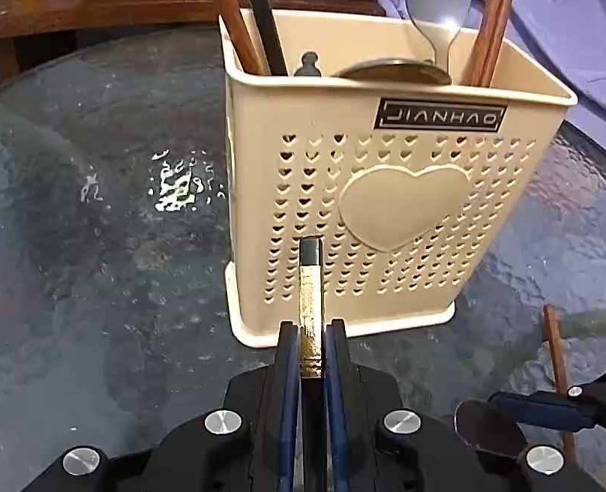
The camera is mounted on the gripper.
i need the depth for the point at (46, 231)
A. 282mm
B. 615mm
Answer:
A
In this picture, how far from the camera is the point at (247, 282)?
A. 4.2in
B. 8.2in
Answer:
B
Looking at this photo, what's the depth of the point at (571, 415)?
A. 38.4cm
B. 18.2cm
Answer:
B
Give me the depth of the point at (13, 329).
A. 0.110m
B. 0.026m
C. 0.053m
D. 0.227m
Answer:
D
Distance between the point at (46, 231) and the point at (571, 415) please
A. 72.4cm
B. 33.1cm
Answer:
B
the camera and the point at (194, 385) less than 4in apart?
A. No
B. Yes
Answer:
A
